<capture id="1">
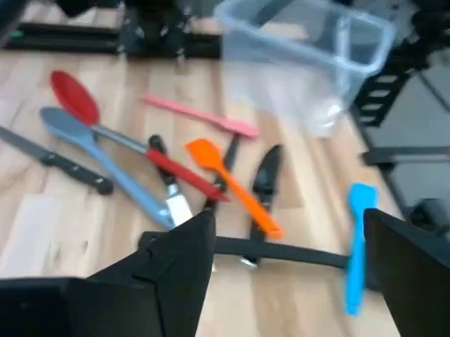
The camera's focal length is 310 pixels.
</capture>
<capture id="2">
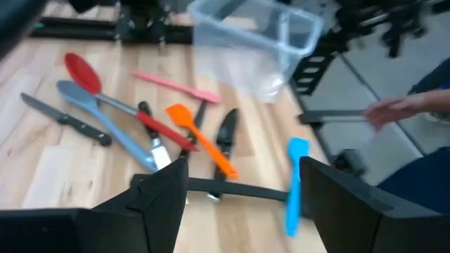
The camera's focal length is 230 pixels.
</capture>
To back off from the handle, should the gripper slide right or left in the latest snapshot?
Right.
